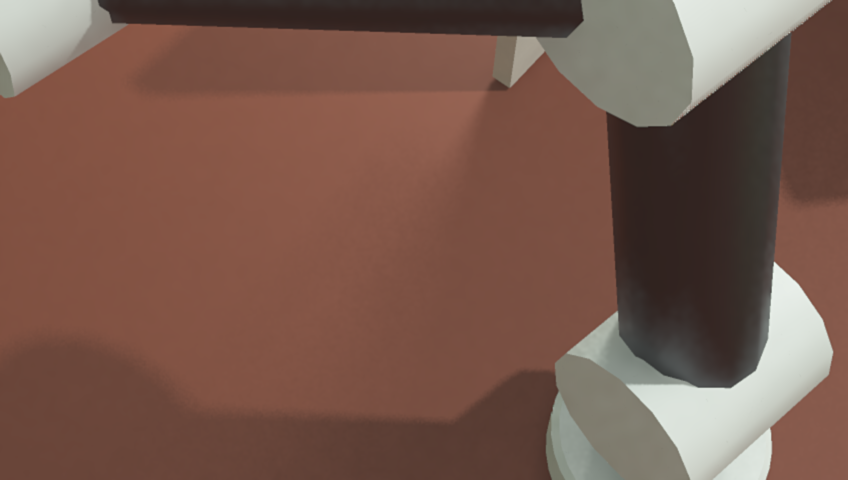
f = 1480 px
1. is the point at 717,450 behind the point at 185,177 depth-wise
No
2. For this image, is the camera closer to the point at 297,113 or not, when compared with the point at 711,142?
No
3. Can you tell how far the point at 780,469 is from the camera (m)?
0.828
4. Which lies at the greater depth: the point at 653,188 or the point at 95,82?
point at 95,82
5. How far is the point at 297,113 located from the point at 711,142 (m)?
0.427
